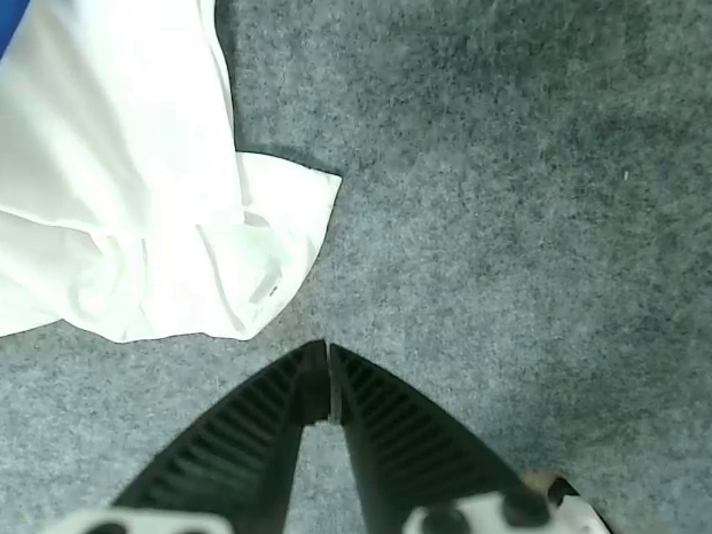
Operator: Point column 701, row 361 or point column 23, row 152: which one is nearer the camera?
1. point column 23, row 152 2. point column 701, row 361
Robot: 1.
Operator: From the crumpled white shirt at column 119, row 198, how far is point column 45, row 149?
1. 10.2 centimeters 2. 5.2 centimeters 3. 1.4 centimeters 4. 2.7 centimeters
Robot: 4.
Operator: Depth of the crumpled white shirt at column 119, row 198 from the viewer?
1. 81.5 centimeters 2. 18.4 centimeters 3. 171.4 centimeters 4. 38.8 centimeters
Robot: 2.
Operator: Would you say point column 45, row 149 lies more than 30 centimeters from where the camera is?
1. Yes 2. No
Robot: 2.
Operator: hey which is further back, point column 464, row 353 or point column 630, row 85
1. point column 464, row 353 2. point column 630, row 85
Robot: 1.
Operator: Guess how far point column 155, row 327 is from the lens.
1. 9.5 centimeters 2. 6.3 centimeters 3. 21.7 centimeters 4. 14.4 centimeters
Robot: 3.
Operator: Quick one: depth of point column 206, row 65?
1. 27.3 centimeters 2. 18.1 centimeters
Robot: 2.
